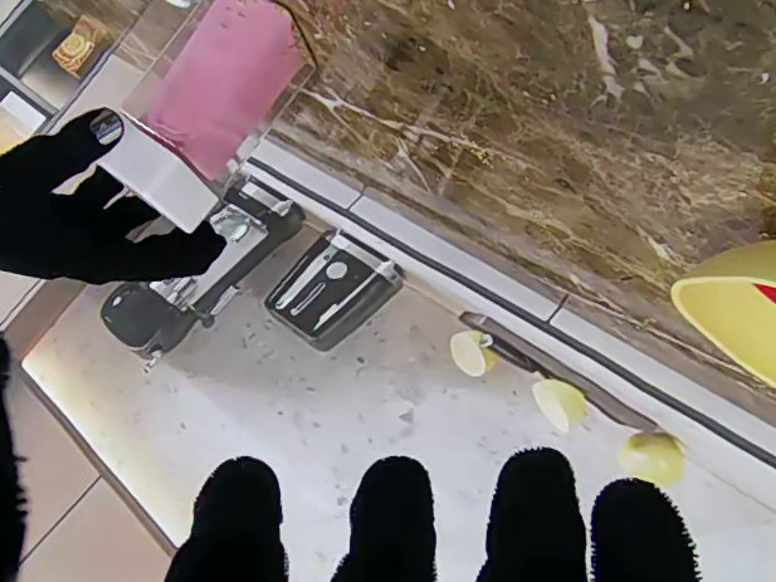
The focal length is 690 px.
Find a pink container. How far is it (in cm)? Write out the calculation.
Position in the image: (239, 63)
Edge pixels: (183, 47), (271, 112)
Apparent span = √((271 - 183)² + (112 - 47)²) = 109 px
Actual span ≈ 6.2 cm
Distance from the camera = focal length · actual span / apparent span = 690 · 6.2 / 109 = 39.2 cm
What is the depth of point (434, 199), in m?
0.50
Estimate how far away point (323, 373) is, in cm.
60.9
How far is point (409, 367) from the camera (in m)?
0.59
